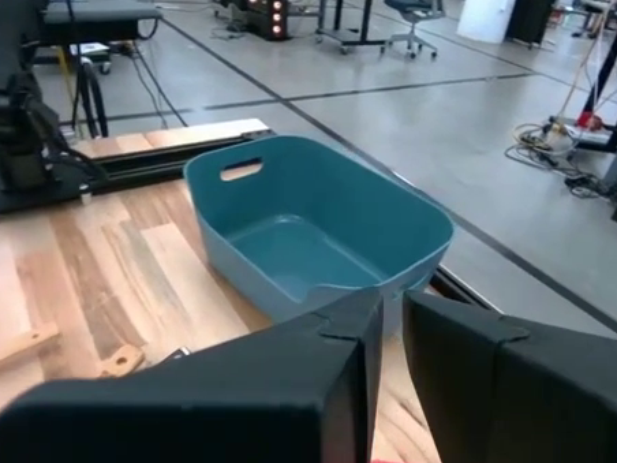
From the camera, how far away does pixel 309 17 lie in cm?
549.7

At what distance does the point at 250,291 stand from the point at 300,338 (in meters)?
0.421

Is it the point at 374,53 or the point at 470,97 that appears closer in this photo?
the point at 470,97

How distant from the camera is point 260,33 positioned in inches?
194.28

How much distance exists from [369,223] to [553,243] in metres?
2.067

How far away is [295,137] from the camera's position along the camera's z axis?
0.579m

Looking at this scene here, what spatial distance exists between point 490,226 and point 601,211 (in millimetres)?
856

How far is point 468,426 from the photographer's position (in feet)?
0.232

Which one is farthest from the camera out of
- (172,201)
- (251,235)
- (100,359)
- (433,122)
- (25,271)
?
(433,122)

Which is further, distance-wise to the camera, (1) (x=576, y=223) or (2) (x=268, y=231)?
(1) (x=576, y=223)

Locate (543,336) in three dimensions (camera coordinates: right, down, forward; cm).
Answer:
(3.5, 1.6, 6.2)

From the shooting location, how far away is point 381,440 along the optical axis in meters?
0.378

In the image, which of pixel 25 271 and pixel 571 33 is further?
pixel 571 33

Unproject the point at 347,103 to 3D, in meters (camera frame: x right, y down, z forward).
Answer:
(0.323, -1.041, 3.591)

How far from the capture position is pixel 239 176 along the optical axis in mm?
565

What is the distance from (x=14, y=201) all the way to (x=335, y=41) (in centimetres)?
499.5

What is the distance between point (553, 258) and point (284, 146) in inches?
78.20

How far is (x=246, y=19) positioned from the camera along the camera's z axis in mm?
4945

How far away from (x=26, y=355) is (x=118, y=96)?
125.90 inches

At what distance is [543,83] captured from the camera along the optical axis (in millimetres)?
4682

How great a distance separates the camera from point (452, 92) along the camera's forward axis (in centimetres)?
412.8

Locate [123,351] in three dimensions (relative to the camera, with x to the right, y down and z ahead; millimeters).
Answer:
(-160, 105, 405)

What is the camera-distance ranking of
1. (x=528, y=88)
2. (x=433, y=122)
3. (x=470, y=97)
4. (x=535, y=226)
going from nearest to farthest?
(x=535, y=226) < (x=433, y=122) < (x=470, y=97) < (x=528, y=88)
